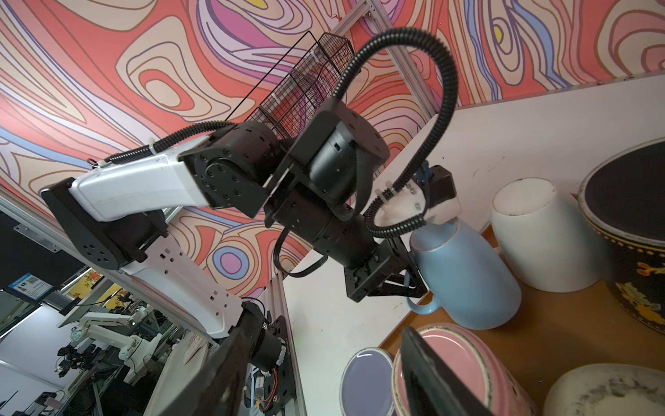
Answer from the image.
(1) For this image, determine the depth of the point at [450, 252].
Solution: 23.1 centimetres
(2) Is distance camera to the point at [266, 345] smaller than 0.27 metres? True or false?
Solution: false
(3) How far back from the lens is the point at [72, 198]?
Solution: 27.3 centimetres
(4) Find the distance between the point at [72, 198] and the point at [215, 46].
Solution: 51.3 centimetres
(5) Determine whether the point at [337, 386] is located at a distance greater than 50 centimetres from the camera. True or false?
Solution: false
